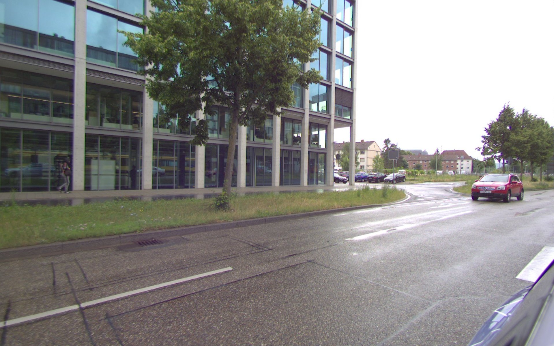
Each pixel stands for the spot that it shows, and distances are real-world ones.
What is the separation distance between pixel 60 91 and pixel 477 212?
22536 mm

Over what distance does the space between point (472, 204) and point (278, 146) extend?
15.6 meters

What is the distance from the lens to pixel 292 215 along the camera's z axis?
9513 millimetres

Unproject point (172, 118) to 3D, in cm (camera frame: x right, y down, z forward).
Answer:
(-387, -188, 1102)

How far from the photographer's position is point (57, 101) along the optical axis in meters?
17.2

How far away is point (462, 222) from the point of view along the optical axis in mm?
8787

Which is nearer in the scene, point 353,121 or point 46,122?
point 46,122

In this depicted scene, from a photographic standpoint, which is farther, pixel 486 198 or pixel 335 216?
pixel 486 198

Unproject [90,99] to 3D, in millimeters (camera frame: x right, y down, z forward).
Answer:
(-18320, -6771, 28648)

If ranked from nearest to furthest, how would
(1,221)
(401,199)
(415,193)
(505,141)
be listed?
1. (1,221)
2. (401,199)
3. (415,193)
4. (505,141)

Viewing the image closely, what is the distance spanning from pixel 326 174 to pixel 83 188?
2376cm

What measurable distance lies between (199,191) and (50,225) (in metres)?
12.0

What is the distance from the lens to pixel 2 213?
854 centimetres

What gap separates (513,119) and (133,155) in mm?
42072

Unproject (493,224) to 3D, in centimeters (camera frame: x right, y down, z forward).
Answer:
(651, 156, 846)

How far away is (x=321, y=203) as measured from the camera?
12.0 meters

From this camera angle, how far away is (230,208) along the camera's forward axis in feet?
33.1

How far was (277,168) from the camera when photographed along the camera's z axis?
2590 cm

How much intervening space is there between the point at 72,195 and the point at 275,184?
608 inches

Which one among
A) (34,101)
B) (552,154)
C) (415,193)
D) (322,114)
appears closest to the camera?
(34,101)

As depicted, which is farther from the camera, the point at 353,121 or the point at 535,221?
the point at 353,121

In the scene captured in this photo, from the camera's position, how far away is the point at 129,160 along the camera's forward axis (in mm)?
21330

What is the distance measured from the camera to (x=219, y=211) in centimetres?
947
